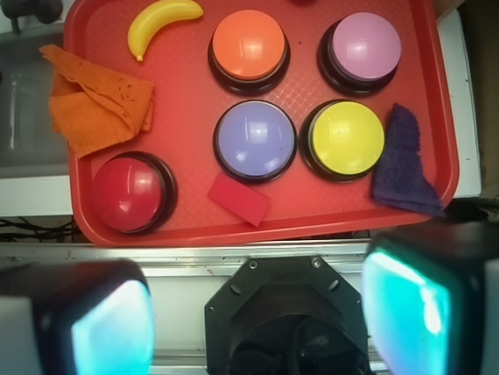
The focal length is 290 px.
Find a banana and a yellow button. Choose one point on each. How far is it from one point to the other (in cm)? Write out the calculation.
Banana: at (161, 23), depth ≈ 29.8 cm
Yellow button: at (347, 138), depth ≈ 27.4 cm
Offset in the image plane ≈ 22.4 cm
Depth offset = 29.8 - 27.4 = 2.4 cm
Distance = sqrt(offset in the image plane^2 + depth offset^2) = sqrt(22.4^2 + 2.4^2) = 22.5 cm
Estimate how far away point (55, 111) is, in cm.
27.4
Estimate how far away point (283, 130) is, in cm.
27.6
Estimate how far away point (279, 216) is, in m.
0.296
